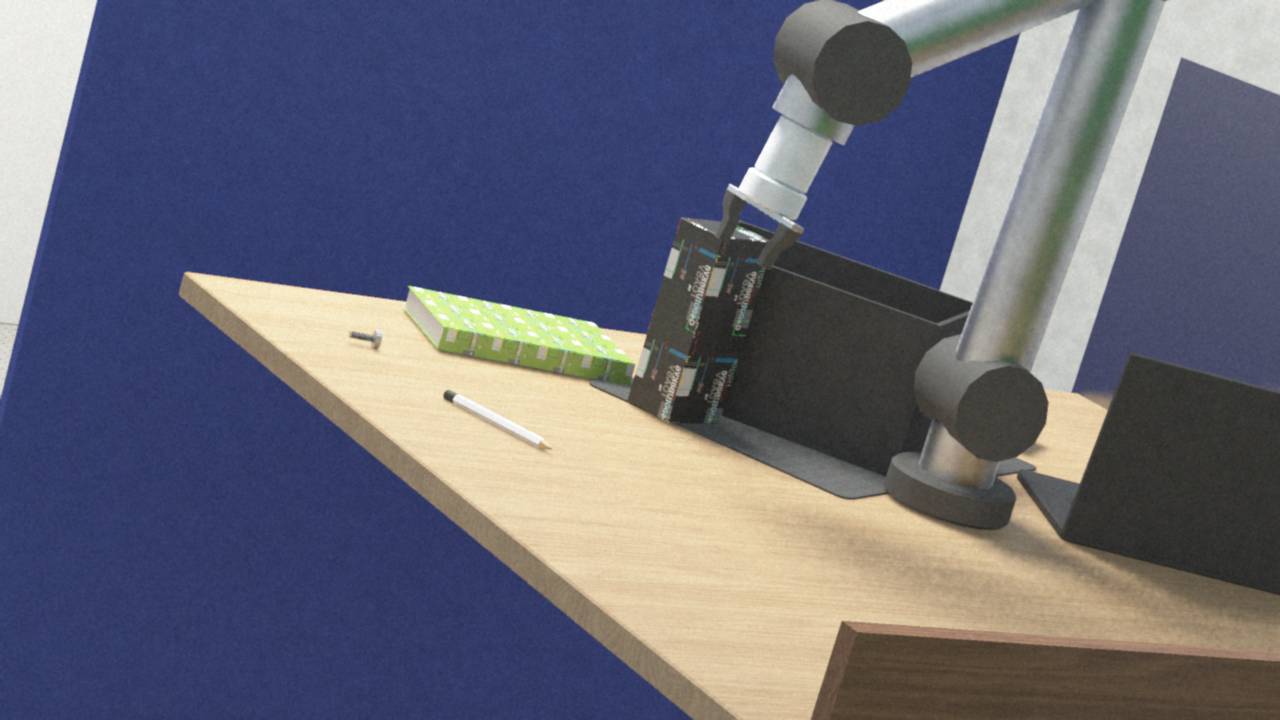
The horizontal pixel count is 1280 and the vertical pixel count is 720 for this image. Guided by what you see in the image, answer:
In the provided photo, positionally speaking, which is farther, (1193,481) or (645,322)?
(645,322)

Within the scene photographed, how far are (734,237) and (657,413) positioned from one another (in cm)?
20.0

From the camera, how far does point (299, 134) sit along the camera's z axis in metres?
3.477

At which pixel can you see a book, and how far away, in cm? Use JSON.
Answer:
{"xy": [518, 336], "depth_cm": 309.2}

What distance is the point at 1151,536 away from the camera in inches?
118.98

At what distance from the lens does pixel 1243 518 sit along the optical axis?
3020 millimetres

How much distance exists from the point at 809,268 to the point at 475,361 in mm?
432

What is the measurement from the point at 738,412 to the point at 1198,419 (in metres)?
0.481

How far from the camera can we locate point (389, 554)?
3.747m

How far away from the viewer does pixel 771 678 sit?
2323 millimetres

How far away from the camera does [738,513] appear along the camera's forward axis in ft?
9.084

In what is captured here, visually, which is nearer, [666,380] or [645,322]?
[666,380]

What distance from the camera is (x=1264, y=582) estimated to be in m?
3.049

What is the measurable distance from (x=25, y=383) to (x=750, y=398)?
2.894 ft

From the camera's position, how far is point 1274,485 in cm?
300.7

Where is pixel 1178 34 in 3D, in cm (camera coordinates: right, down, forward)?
(128.8, -77.8, 701.6)

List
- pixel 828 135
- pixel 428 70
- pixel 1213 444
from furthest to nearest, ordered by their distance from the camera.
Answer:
1. pixel 428 70
2. pixel 1213 444
3. pixel 828 135

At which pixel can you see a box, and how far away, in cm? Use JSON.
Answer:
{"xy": [698, 323], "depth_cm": 299.7}

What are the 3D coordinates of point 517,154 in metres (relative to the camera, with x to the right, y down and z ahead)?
(-0.152, -0.255, 3.643)
